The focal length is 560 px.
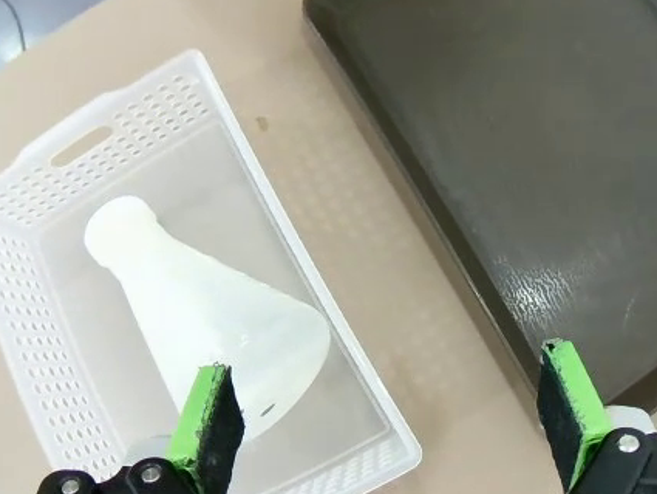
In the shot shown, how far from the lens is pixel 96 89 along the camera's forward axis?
0.434m

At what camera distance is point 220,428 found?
124 mm

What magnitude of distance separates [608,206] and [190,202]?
0.302 m

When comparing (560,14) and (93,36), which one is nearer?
(560,14)

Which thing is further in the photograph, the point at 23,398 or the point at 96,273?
the point at 96,273

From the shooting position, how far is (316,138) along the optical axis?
1.316 ft

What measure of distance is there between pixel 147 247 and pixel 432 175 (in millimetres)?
196

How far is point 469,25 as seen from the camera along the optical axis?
1.300 ft

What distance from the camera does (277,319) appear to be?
291 mm

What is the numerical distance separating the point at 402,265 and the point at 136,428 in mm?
225

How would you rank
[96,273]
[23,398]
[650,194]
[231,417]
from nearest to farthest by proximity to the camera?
[231,417]
[23,398]
[650,194]
[96,273]

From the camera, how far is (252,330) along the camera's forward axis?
11.47 inches

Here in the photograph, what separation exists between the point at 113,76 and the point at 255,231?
188 millimetres

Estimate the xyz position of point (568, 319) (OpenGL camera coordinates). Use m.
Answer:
(0.161, -0.051, -0.354)

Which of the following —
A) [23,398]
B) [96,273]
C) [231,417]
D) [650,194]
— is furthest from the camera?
[96,273]

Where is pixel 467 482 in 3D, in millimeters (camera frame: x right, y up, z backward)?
(92, -160, -349)

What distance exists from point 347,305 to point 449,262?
75 millimetres

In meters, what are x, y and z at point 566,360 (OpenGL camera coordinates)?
(0.056, -0.027, -0.122)

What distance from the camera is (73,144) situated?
1.256 ft

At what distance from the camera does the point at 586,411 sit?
10.4cm

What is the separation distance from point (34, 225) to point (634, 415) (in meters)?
0.430

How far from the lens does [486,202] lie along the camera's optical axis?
374 millimetres

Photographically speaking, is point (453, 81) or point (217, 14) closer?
point (453, 81)
